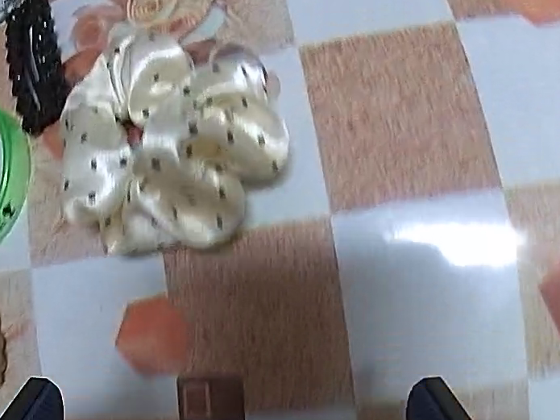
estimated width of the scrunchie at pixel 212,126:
76 mm
